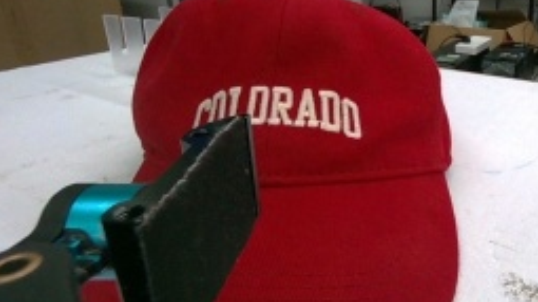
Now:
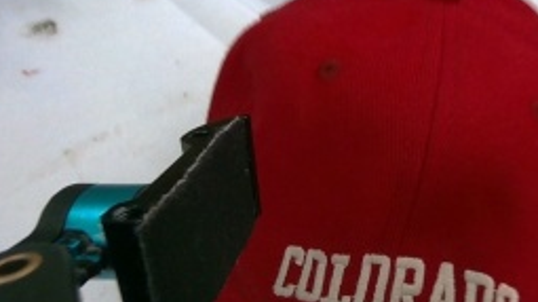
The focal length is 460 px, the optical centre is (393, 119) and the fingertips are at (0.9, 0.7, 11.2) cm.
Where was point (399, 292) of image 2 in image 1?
[277, 107]
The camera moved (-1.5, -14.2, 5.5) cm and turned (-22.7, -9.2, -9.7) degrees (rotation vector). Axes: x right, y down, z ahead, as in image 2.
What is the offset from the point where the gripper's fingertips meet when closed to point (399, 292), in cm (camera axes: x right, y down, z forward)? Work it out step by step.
Match in image 1: (277, 107)
Lens distortion: small
Without the rotation = (277, 107) rotated by (22.7, 9.2, 9.7) degrees = (366, -99)
Shift in y = -99 - 292 = -391 px
Pixels from centre = -99 - 119 = -218 px
Depth = (focal length * move down - pixels from centre * move ahead) / shift = (460 * (-14.2) - (-218) * 5.5) / (-391) = (-6532 - (-1199)) / (-391) = -5333 / (-391) = 13.6 cm
Right of the camera = (x - centre x) * depth / focal length = (399 - 393) * 13.6 / 460 = 0.2 cm
Down from the camera = (y - centre y) * depth / focal length = (292 - 119) * 13.6 / 460 = 5.1 cm
Offset = (right, down, depth) - fingertips = (0.2, 5.1, 13.6) - (0.9, 0.7, 11.2) = (-0.7, 4.4, 2.4) cm
Between the fingers? no
